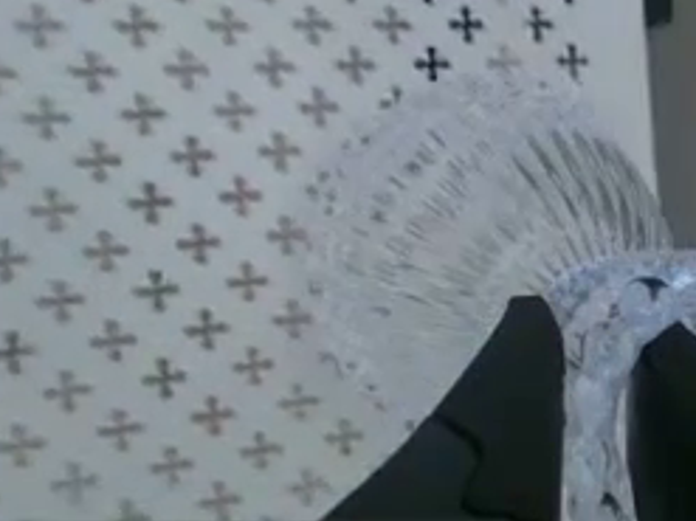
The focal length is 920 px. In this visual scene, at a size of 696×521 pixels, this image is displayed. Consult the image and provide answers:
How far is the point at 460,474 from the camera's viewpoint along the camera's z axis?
65mm

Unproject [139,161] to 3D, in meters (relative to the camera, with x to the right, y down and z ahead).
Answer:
(-0.036, -0.018, 0.170)

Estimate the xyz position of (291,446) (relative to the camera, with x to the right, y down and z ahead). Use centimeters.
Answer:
(-1.0, 3.5, 17.9)

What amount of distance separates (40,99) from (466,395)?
0.114 meters

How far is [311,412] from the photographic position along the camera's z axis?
17.9cm

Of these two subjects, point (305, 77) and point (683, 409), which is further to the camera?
point (305, 77)

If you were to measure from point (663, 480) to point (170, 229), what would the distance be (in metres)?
0.116

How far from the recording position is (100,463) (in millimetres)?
172

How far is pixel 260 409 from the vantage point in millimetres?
178

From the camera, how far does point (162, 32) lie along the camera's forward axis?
0.553 ft

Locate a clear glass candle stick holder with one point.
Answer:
[491,226]

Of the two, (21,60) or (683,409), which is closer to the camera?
(683,409)

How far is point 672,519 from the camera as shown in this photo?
0.073 metres

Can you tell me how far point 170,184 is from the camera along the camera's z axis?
17.1 centimetres

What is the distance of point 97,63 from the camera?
0.167m

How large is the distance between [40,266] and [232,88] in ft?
0.147

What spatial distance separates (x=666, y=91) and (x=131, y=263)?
1196mm
